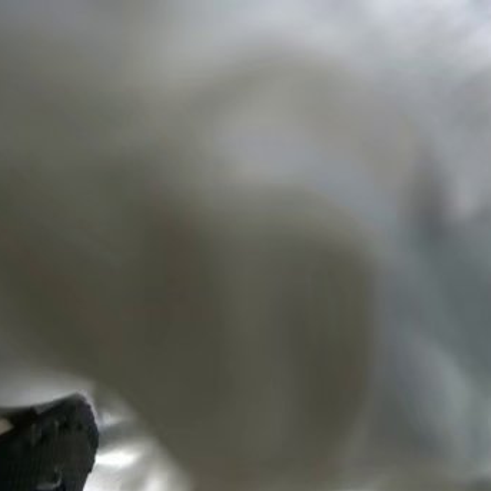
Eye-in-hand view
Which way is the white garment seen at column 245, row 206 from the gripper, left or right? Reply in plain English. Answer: From the hand's current position, the white garment seen at column 245, row 206 is to the left.
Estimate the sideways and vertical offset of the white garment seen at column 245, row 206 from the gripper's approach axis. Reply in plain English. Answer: The in-plane displacement from the gripper axis to the white garment seen at column 245, row 206 amounts to 0.015 metres left and 0.034 metres up.
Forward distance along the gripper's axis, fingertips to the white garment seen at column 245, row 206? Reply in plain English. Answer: The remaining forward travel before the fingers are even with the white garment seen at column 245, row 206 is 0.036 metres.
